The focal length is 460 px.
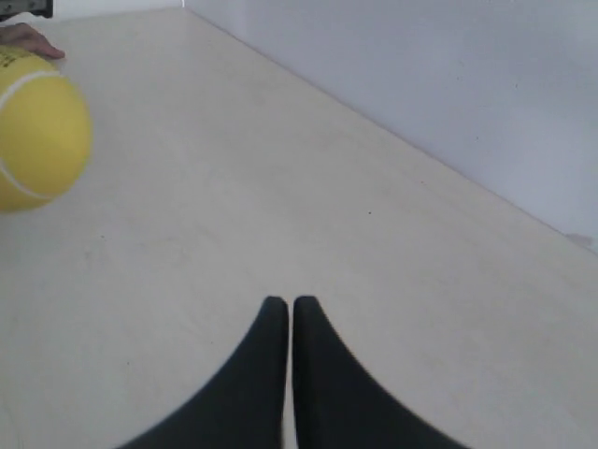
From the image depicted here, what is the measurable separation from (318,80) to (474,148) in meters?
0.26

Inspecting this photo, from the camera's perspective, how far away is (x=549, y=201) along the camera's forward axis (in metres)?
0.45

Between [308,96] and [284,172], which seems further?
[308,96]

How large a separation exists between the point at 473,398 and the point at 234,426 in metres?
0.29

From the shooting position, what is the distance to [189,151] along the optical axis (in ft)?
1.66

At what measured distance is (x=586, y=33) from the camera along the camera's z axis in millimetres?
373

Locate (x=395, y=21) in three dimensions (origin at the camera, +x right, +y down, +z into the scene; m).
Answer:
(0.110, -0.206, 0.521)

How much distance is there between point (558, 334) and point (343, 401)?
348mm

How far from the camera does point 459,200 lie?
48.3 centimetres

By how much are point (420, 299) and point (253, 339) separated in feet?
0.98

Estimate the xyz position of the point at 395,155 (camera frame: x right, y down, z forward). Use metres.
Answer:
(0.116, -0.058, 0.543)

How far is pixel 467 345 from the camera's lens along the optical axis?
0.34 m

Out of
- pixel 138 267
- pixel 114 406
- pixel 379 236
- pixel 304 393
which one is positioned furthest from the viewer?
pixel 379 236

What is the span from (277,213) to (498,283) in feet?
0.66

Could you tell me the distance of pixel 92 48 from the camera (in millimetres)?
714

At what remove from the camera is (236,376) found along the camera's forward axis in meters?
0.08

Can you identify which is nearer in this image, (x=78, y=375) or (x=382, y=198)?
(x=78, y=375)

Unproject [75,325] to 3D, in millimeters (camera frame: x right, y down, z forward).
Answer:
(-151, 82, 316)

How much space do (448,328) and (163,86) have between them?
482mm

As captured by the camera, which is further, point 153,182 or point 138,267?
point 153,182

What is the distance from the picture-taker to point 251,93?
64.1 centimetres

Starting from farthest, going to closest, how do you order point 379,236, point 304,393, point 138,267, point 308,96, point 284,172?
point 308,96
point 284,172
point 379,236
point 138,267
point 304,393

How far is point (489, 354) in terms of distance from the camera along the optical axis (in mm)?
332
